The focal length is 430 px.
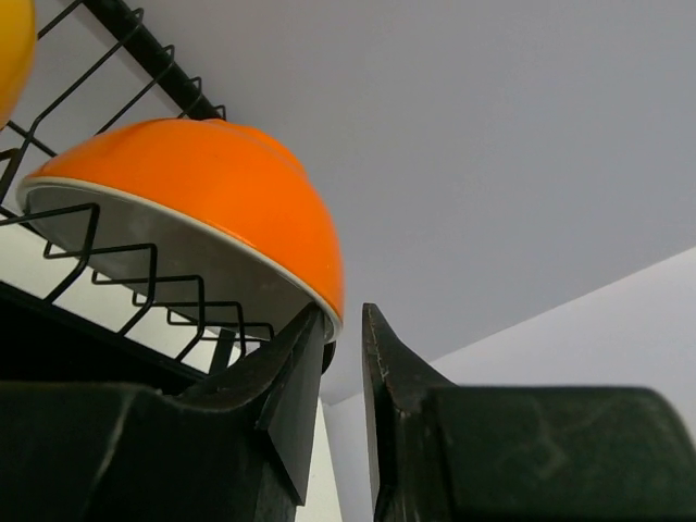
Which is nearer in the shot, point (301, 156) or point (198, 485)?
point (198, 485)

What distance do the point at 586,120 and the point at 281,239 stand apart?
32.6 centimetres

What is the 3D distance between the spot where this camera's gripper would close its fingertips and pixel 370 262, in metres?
0.268

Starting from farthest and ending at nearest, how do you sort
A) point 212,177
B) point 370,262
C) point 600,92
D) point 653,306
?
point 653,306 > point 370,262 > point 600,92 > point 212,177

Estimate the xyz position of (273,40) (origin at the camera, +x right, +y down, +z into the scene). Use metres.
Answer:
(-0.049, -0.128, 0.250)

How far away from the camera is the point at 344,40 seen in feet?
0.853

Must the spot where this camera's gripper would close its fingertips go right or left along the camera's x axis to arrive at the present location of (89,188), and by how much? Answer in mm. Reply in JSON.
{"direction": "left", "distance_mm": 66}

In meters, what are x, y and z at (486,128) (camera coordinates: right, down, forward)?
(0.102, -0.102, 0.334)

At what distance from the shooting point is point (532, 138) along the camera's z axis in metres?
0.352

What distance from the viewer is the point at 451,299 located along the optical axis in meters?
0.501

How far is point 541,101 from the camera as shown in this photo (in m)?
0.328

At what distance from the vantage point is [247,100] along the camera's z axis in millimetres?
272

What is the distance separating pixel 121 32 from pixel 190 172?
156mm

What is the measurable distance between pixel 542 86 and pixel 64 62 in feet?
1.008

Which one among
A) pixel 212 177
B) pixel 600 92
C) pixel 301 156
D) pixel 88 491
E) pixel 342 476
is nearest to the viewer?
pixel 88 491

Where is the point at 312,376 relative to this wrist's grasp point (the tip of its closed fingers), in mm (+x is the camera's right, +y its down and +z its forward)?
(-7, 15, -27)

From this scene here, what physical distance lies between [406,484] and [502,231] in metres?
0.411

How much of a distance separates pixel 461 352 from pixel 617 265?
0.751ft

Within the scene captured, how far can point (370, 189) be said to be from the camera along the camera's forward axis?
350 millimetres

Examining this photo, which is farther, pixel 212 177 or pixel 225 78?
pixel 225 78

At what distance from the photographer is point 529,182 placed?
0.389m

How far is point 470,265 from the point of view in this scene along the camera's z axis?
462mm

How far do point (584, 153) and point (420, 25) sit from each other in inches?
8.10

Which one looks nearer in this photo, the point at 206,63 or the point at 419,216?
the point at 206,63

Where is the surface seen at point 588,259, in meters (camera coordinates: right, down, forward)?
(0.278, 0.000, 0.509)

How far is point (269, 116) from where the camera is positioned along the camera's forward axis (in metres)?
0.284

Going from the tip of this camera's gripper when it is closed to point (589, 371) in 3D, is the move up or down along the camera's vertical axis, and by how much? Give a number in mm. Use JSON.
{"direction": "down", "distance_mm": 121}
